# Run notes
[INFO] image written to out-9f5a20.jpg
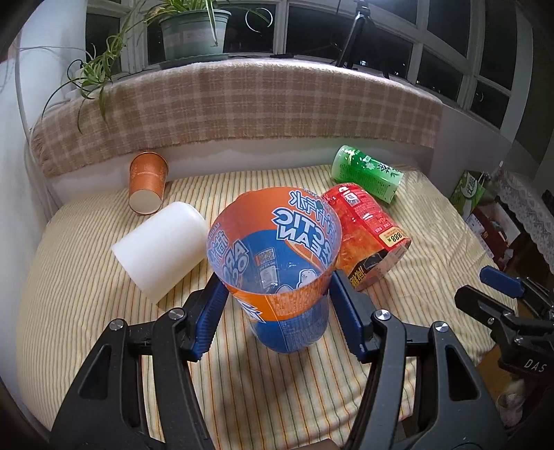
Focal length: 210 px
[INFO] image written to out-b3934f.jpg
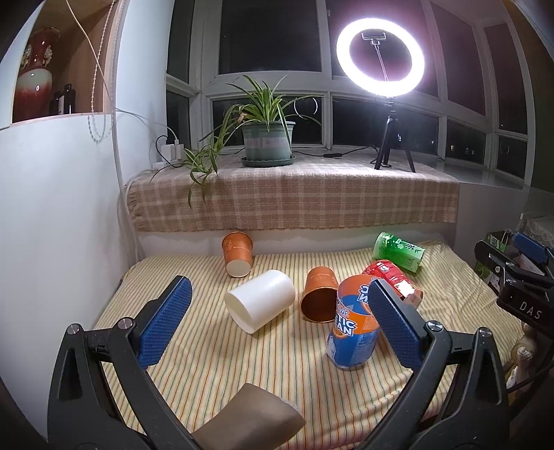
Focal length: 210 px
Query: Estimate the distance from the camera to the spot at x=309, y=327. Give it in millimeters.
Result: 308 mm.
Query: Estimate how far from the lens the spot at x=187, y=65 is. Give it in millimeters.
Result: Roughly 878 mm.
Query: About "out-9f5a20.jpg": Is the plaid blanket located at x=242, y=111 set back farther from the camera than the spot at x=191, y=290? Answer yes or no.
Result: yes
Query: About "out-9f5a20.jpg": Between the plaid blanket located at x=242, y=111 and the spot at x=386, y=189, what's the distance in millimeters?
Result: Roughly 261 mm in a straight line.
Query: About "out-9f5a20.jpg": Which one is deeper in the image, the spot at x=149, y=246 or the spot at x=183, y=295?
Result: The spot at x=183, y=295 is more distant.
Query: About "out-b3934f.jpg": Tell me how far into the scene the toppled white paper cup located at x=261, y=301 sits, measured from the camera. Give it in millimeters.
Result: 289 mm.
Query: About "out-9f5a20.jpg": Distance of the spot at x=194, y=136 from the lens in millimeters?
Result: Looks like 318 mm.
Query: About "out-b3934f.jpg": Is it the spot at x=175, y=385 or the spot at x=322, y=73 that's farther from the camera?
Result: The spot at x=322, y=73.
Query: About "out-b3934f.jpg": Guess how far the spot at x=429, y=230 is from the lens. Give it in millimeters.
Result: Around 521 mm.
